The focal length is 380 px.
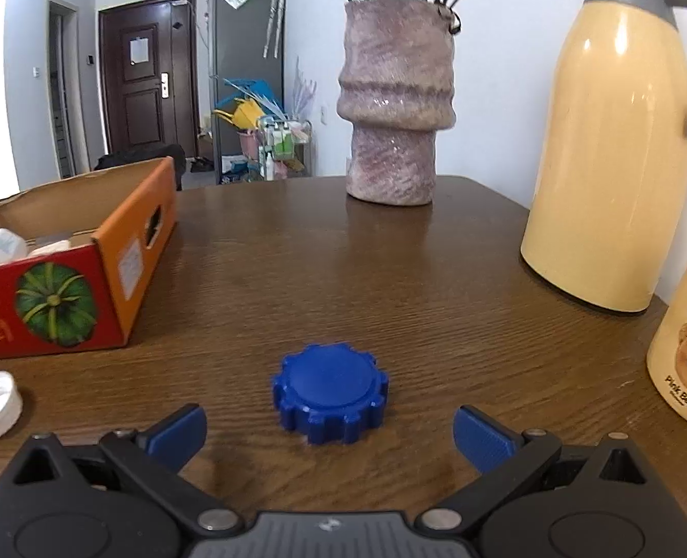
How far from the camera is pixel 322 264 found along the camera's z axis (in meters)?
0.300

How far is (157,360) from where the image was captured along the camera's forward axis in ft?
0.638

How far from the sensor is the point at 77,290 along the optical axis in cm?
17.3

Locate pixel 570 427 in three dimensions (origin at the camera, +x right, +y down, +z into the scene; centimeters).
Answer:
(11.8, 7.3, 16.0)

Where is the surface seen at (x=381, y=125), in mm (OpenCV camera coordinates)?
(41, -163, 379)

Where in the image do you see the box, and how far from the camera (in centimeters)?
[48, 297], 16.9 centimeters

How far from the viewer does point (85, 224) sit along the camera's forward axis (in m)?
0.357

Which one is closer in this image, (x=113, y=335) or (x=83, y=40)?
(x=113, y=335)

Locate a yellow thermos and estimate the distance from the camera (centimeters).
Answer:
[622,142], 20.7 centimeters

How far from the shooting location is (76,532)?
0.039m

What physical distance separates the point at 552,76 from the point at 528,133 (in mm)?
107

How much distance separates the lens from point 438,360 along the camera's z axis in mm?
206

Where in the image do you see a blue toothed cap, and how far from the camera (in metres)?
(330, 399), 0.156 metres

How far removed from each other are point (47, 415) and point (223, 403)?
0.338 feet

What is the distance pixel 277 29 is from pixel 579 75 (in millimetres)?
2805

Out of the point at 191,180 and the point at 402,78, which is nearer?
the point at 402,78

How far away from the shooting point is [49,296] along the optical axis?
169 mm

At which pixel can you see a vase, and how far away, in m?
(393, 102), 0.361 m

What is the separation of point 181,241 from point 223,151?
105.13 inches

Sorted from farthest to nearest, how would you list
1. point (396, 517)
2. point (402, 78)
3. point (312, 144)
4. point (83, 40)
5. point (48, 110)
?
point (83, 40) > point (48, 110) > point (312, 144) > point (402, 78) > point (396, 517)

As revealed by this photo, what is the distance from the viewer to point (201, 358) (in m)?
0.199
